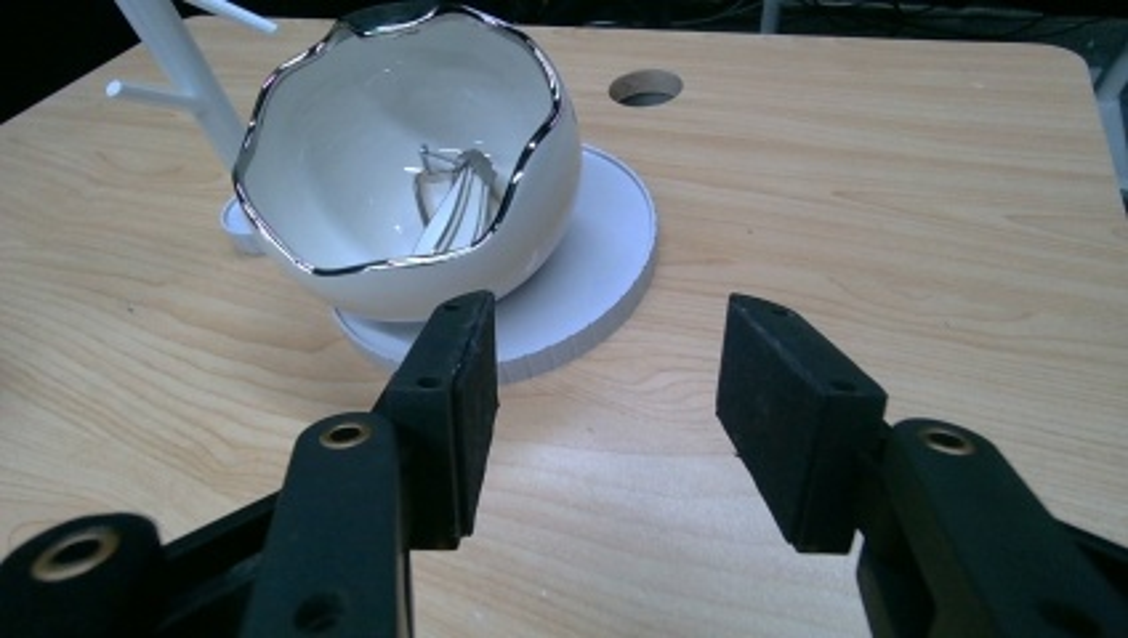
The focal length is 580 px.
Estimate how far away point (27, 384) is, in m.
0.291
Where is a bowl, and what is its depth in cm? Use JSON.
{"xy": [405, 176], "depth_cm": 28.7}
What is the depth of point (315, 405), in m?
0.255
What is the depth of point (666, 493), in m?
0.206
